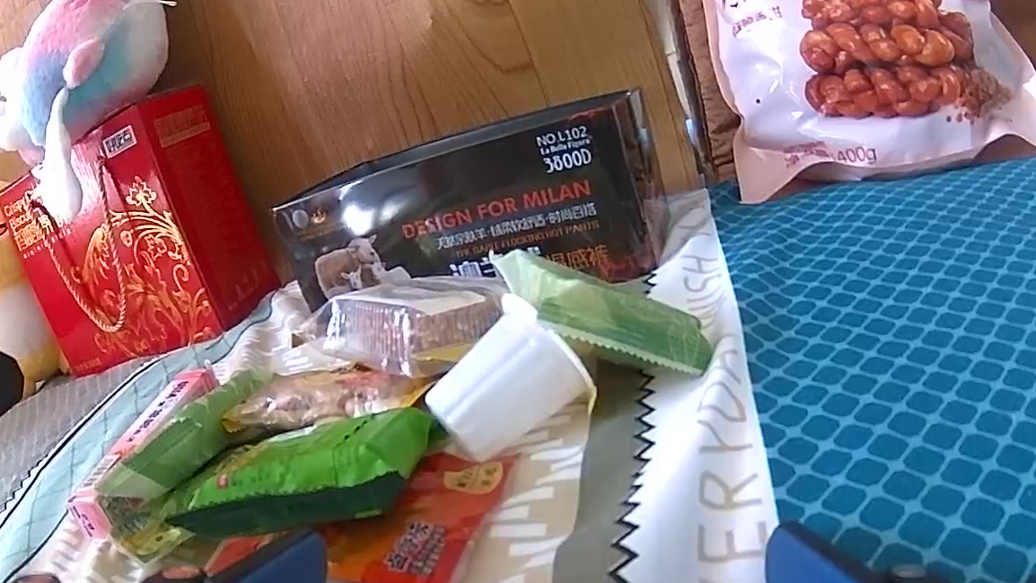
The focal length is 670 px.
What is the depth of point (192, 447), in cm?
23.4
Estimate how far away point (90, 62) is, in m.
0.35
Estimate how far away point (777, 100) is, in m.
0.34
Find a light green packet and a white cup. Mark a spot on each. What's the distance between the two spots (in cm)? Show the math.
Light green packet: at (615, 323), depth ≈ 20.5 cm
White cup: at (512, 386), depth ≈ 20.7 cm
Difference in the image plane ≈ 3.7 cm
Depth difference = 20.7 - 20.5 = 0.2 cm
Total distance = sqrt(difference in the image plane^2 + depth difference^2) = sqrt(3.7^2 + 0.2^2) = 3.7 cm
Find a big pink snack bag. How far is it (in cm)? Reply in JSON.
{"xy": [848, 13], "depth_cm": 29.7}
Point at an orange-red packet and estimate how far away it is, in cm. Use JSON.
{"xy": [435, 530], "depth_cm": 17.9}
